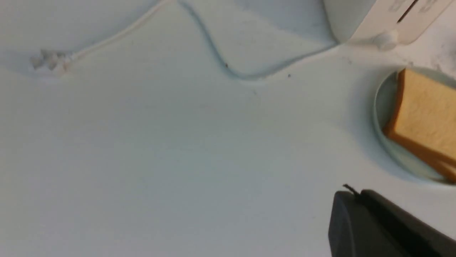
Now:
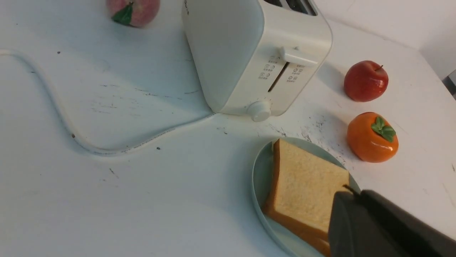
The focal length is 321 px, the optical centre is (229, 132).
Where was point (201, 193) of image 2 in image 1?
[326, 115]
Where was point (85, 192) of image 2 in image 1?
[238, 108]
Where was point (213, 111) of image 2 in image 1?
[339, 42]
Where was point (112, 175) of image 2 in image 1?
[255, 97]
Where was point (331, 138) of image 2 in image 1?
out of view
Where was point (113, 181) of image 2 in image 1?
[257, 101]
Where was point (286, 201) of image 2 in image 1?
[407, 125]
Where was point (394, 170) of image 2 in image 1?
out of view
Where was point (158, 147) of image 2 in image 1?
[289, 75]
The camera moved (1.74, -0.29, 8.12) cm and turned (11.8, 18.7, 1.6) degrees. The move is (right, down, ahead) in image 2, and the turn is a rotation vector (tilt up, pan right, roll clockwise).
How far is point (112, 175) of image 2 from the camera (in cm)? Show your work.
Same point in image 1: (255, 97)
Lens distortion: small
With the camera's turn undone = (255, 97) rotated by (-11.8, -18.7, -1.6) degrees = (148, 165)
Shift in x = 148 - 112 = 36 px
Pixels from centre = 148 - 229 = -81 px
Depth = (focal length * move right - pixels from centre * move ahead) / shift = (321 * 1.74 - (-81) * 8.12) / 36 = (558.54 - (-657.72)) / 36 = 1216.26 / 36 = 33.8 cm
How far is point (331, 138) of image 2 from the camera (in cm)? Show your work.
Same point in image 1: out of view, so can't triangulate
Depth by eye ~ 55.0 cm
